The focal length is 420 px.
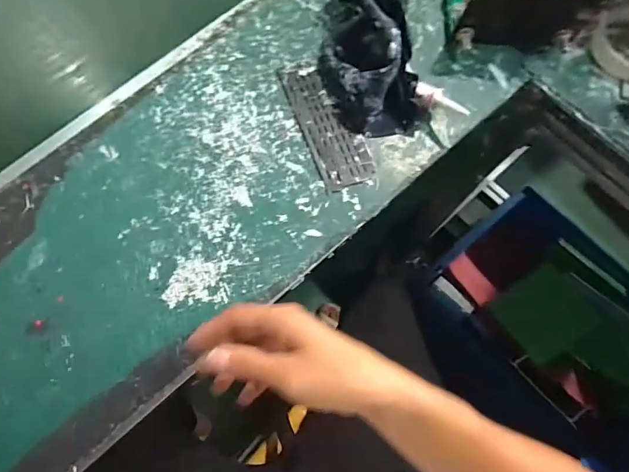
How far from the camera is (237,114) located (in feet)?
1.497

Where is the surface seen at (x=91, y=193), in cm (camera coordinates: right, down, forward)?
(-22.7, -4.3, 41.3)

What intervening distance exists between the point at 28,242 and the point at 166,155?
16.1cm

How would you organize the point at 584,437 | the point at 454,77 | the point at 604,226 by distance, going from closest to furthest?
the point at 454,77 → the point at 584,437 → the point at 604,226

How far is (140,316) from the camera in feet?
1.255

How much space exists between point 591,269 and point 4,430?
1066 mm

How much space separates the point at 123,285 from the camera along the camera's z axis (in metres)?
0.388

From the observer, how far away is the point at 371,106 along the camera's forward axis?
0.440 m

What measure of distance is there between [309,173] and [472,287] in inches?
28.06

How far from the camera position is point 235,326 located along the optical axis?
1.017 ft

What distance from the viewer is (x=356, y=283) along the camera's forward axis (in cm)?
119.0

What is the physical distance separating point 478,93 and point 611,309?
2.323 ft

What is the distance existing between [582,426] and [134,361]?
0.933 metres

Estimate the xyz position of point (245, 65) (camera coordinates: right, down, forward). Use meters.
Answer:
(-0.080, -0.187, 0.476)

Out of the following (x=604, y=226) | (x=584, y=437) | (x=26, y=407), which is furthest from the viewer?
(x=604, y=226)

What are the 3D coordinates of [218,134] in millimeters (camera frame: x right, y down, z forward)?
(-104, -106, 447)

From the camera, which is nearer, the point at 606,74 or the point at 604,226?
the point at 606,74

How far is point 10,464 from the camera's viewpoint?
324 mm

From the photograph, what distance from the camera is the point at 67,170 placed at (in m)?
0.418

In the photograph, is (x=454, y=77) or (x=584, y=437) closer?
(x=454, y=77)

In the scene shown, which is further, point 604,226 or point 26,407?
point 604,226

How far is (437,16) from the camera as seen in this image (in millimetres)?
520

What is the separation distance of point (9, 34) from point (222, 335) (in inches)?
41.21
